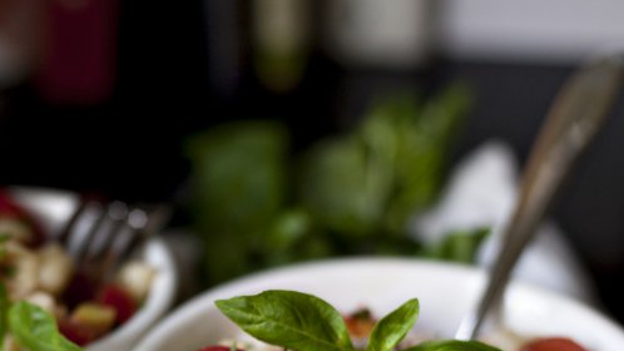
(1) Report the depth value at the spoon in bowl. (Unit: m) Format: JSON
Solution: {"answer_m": 0.541}
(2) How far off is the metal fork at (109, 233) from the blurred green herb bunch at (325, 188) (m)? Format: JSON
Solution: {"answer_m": 0.152}
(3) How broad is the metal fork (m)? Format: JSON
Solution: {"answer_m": 0.024}
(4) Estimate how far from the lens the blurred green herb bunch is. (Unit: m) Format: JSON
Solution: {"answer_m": 0.664}
